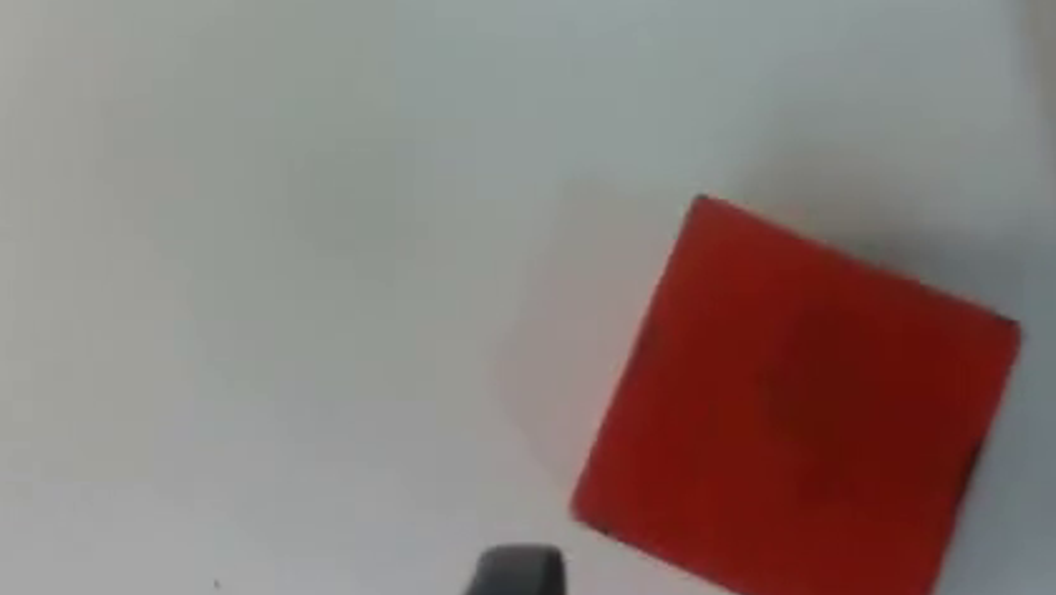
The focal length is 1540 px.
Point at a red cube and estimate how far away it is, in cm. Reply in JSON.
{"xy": [790, 439], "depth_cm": 20.8}
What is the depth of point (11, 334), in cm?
26.0
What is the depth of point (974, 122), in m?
0.267
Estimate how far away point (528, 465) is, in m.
0.255
